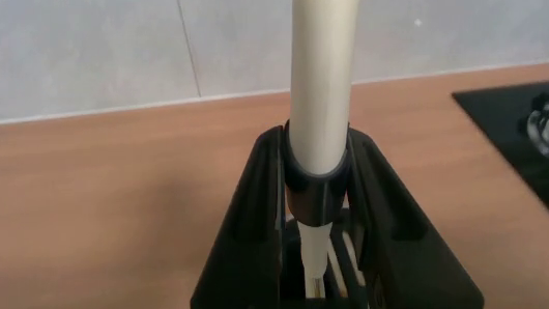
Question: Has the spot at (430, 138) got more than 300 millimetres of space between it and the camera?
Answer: yep

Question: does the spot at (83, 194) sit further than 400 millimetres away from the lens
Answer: yep

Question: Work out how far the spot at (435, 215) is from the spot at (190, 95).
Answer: 502 millimetres

